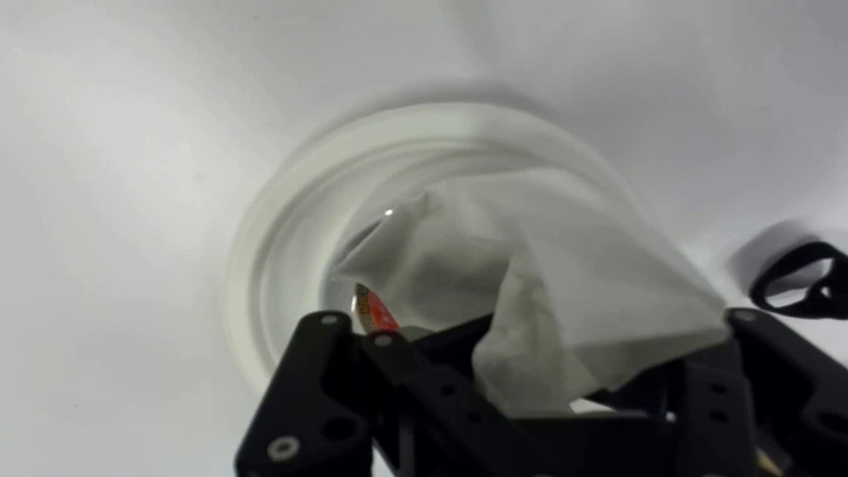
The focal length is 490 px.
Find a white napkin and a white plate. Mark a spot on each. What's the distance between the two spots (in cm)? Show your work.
White napkin: at (522, 244), depth ≈ 13.6 cm
White plate: at (411, 146), depth ≈ 15.6 cm
Offset across the image ≈ 4.5 cm
Depth offset = 15.6 - 13.6 = 2.0 cm
Total distance = √(offset across the image² + depth offset²) = √(4.5² + 2.0²) = 4.9 cm
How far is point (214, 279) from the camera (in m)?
0.176
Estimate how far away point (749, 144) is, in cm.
16.0
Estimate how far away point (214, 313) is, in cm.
18.3
